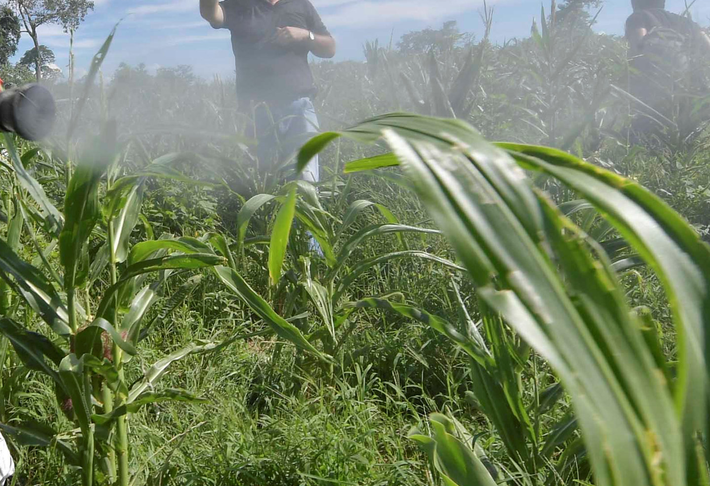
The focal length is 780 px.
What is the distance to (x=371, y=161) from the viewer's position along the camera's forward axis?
836 mm

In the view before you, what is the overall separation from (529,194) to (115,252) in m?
1.23

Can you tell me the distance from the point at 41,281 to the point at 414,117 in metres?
1.13

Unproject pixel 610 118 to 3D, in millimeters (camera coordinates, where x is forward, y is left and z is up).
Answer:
(5959, -1784, 919)

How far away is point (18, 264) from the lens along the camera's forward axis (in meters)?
1.50

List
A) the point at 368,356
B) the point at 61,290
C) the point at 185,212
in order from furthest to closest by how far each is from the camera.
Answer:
1. the point at 185,212
2. the point at 368,356
3. the point at 61,290

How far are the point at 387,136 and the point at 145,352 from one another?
197 centimetres

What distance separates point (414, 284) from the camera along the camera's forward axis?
11.2 ft

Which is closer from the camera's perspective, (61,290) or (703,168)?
(61,290)

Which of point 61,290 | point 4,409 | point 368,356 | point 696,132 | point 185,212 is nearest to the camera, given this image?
point 61,290

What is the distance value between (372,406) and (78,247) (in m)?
1.11

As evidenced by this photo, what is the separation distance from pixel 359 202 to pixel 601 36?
155 inches

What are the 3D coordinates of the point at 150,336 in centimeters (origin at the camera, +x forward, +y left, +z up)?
(288, 78, -35)

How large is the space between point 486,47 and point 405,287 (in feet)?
3.44

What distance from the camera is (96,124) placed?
151 centimetres

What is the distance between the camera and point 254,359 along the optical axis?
2.79m

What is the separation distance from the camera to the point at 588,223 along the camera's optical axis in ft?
9.45

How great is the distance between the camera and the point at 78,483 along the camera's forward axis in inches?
69.4

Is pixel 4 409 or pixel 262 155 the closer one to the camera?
pixel 4 409

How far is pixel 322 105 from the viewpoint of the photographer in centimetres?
537

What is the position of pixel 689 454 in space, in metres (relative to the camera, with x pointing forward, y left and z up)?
(0.58, -0.21, -0.14)

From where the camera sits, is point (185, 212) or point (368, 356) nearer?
point (368, 356)

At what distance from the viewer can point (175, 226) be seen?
165 inches
